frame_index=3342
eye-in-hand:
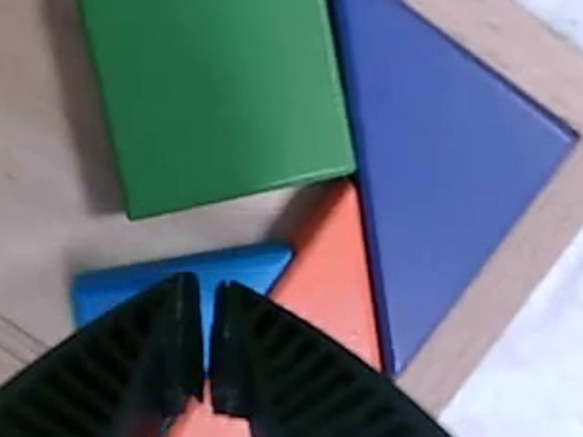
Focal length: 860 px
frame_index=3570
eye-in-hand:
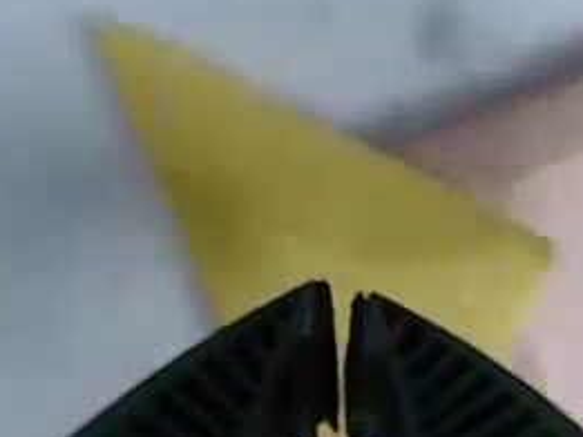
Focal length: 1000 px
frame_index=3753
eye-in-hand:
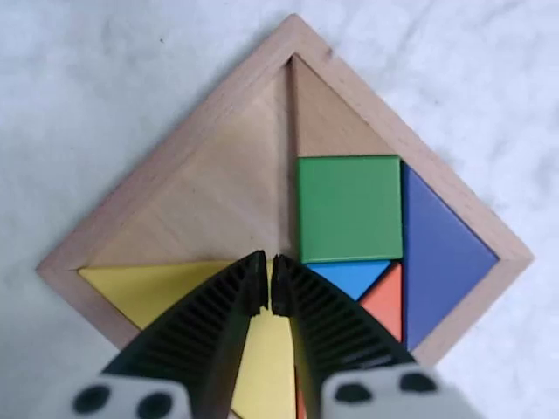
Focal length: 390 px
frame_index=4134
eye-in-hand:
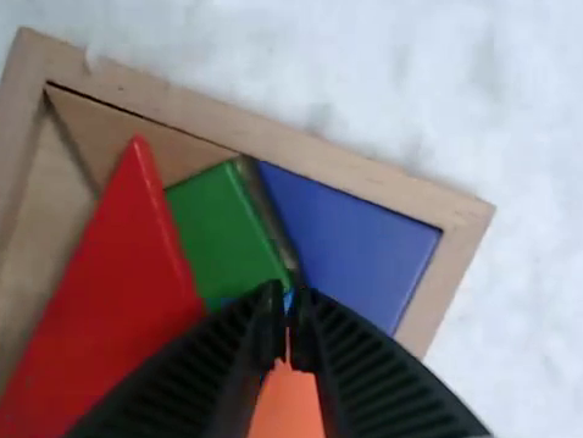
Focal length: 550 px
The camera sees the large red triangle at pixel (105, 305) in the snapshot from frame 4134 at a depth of 0.133 m.
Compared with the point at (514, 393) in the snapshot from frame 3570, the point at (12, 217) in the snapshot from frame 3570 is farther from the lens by 0.046 m.
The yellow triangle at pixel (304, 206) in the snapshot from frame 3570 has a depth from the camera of 0.150 m.
